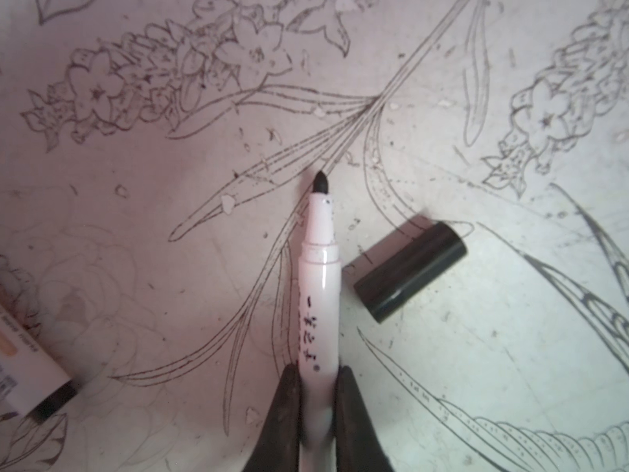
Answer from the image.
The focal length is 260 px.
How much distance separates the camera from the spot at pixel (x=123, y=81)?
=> Somewhere near 3.4 inches.
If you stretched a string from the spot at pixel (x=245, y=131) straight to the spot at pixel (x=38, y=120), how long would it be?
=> About 2.8 inches apart.
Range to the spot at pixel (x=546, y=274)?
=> I'd say 3.5 inches.
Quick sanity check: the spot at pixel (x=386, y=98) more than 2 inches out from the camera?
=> yes
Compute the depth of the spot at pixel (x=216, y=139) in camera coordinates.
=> 3.5 inches.
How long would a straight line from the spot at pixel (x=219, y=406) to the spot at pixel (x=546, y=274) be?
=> Just about 4.9 inches.
